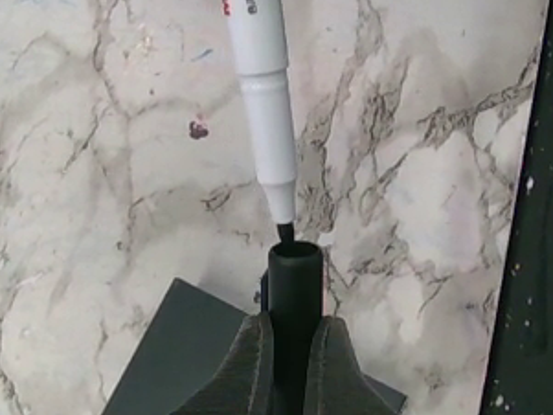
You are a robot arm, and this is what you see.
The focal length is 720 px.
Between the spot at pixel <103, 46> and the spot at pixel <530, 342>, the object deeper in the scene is the spot at pixel <103, 46>.
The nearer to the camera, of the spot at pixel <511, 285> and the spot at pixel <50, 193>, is the spot at pixel <511, 285>.
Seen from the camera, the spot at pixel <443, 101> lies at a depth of 30.3 cm.
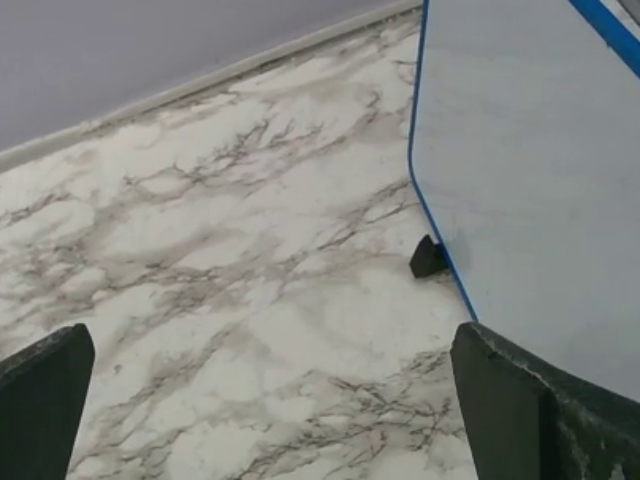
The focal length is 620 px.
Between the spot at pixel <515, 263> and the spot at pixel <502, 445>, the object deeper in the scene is the spot at pixel <515, 263>.
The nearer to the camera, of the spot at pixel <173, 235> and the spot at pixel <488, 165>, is the spot at pixel <488, 165>.
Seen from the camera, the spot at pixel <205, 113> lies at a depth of 61.2 cm.
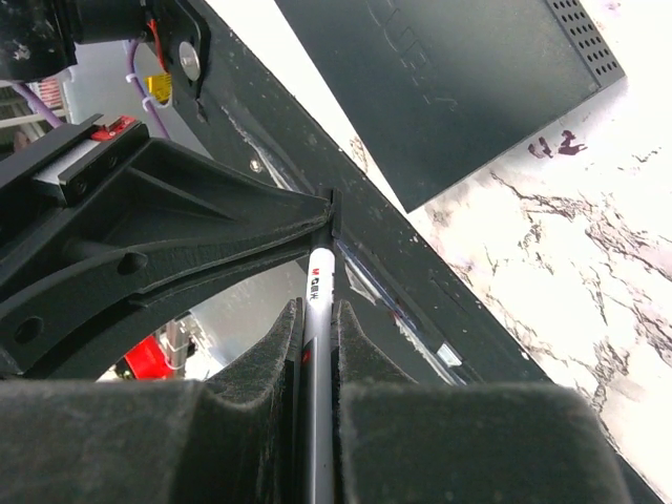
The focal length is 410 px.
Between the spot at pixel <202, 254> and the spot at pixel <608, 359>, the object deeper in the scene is the spot at pixel <608, 359>.
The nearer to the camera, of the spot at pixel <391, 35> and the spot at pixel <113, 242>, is the spot at pixel <113, 242>.
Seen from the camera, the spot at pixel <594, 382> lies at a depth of 19.8 cm.
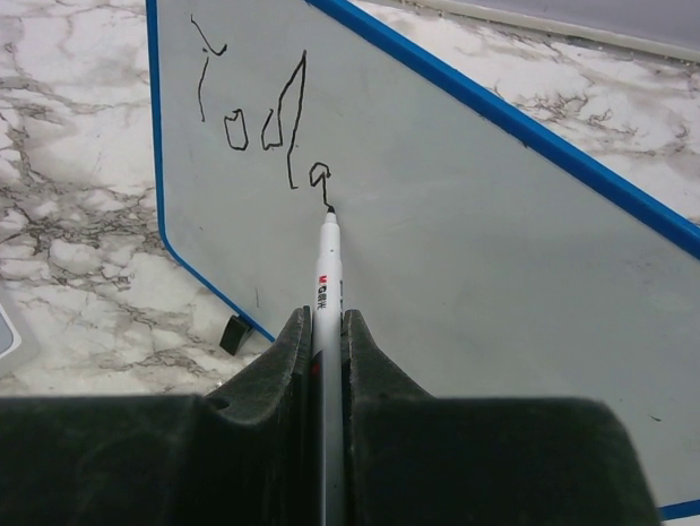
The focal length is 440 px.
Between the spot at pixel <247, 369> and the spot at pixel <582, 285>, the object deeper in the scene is the spot at pixel <582, 285>.
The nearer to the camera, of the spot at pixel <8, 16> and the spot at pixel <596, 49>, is the spot at pixel <8, 16>.
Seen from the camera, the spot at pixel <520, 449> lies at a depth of 3.2 cm.
